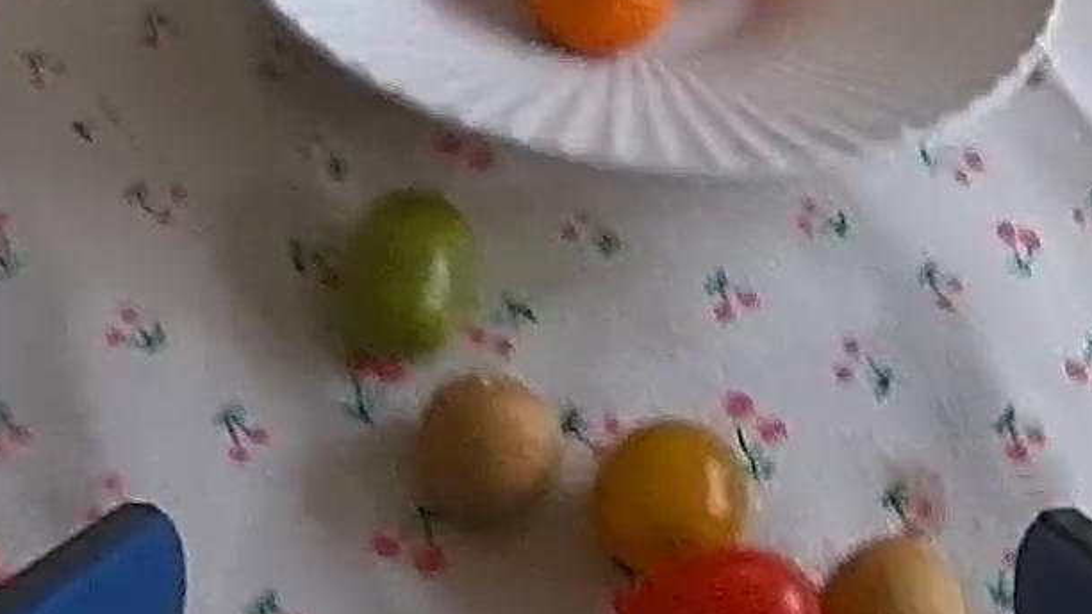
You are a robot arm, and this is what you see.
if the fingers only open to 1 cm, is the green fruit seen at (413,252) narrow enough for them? no
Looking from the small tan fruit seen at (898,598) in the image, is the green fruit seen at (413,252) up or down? up
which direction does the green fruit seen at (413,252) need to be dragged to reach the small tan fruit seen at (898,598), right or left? right
